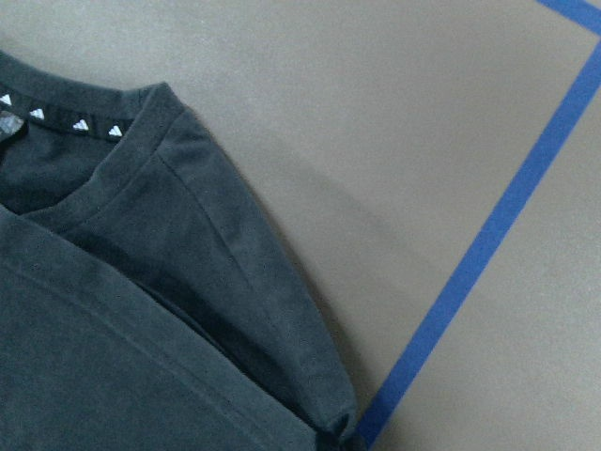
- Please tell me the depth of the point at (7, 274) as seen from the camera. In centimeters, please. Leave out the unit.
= 19.0
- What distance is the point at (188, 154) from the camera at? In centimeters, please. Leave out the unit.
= 19.0
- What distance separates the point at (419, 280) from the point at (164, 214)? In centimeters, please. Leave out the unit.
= 11.5
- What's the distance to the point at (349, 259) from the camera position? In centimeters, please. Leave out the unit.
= 18.9
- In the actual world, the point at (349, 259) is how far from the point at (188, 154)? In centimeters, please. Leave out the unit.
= 8.4
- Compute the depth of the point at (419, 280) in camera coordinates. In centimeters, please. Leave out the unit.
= 18.6
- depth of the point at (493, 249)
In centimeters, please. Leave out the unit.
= 18.4
